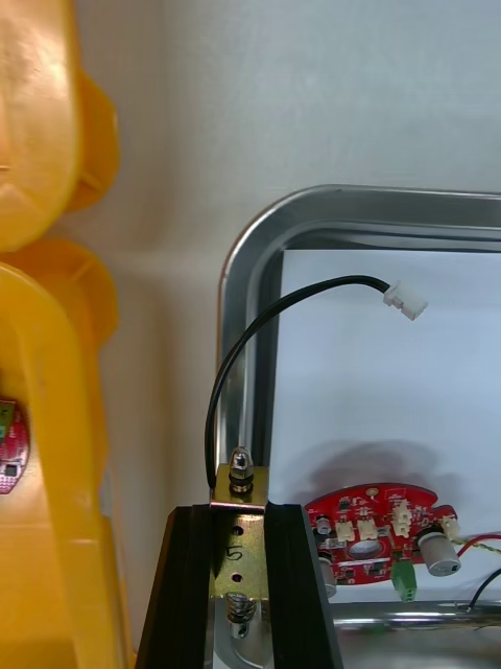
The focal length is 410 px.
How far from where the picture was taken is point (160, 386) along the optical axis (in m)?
0.19

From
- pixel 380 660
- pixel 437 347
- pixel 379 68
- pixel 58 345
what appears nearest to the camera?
pixel 58 345

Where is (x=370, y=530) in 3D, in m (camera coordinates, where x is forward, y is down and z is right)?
(0.203, 0.103, 0.065)

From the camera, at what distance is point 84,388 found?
11.5cm

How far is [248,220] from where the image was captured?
6.56 inches

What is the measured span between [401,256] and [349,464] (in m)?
0.11

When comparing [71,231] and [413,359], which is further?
[413,359]

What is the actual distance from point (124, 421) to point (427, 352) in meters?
0.14

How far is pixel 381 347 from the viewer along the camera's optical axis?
0.18 m

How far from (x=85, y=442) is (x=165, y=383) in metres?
0.07

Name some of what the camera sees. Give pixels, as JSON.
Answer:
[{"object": "black cable", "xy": [270, 313]}]

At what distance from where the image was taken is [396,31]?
14.6 cm

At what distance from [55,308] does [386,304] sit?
0.13 metres

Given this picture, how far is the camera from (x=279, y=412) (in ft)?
0.64

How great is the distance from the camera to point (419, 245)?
16.8 centimetres

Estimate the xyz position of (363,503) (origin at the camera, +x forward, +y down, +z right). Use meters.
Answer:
(0.197, 0.087, 0.060)

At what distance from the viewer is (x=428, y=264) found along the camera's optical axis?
0.566 feet

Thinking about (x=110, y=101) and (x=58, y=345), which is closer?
(x=58, y=345)
